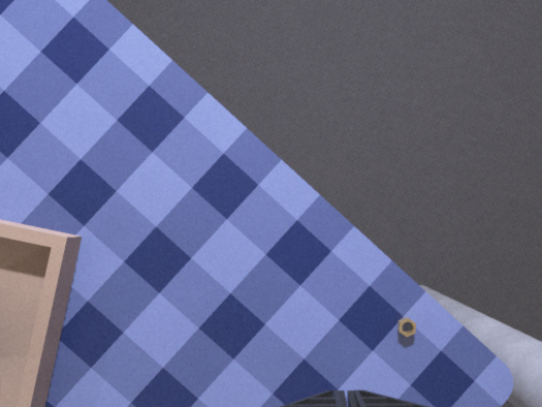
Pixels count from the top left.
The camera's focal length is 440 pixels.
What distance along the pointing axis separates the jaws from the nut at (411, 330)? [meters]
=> Still 0.122 m.
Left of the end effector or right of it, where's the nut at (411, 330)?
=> Looks like right.
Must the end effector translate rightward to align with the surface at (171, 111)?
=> No
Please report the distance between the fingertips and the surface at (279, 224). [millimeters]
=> It measures 138 mm.
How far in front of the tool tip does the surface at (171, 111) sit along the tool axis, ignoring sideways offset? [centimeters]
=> Close to 11.9 cm.
